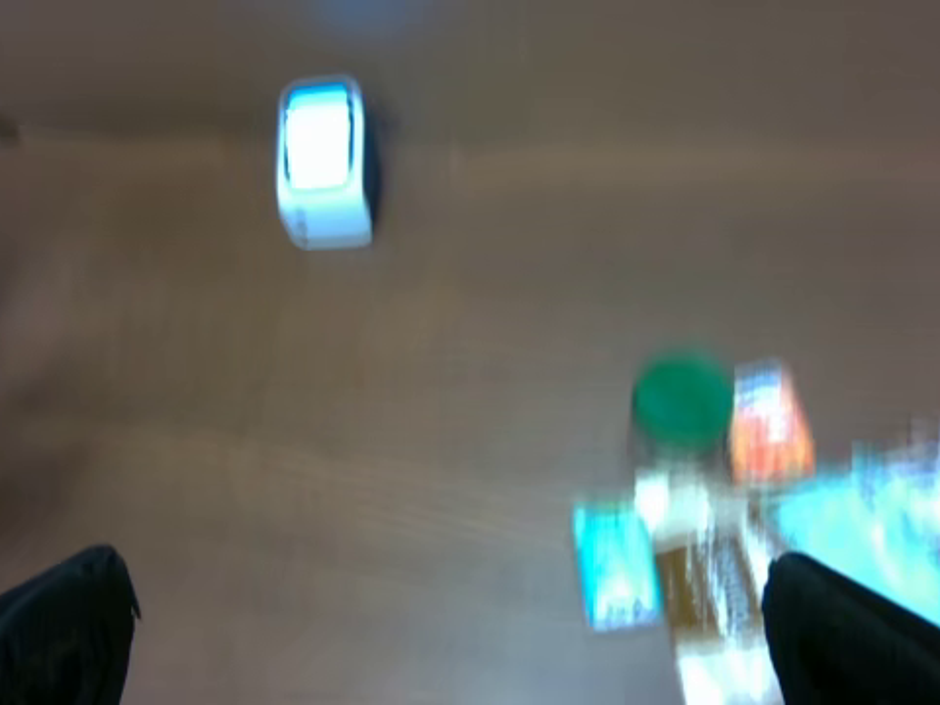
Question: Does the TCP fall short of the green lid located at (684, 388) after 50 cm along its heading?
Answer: nope

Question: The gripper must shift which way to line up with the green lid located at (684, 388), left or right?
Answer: Relative to the end effector, the green lid located at (684, 388) falls on the right.

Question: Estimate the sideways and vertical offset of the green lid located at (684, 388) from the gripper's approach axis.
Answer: Aligning the claw with the green lid located at (684, 388) in the tool frame takes 14.6 cm to the right and 12.8 cm down.

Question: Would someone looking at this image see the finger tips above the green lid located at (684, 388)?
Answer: Nope.

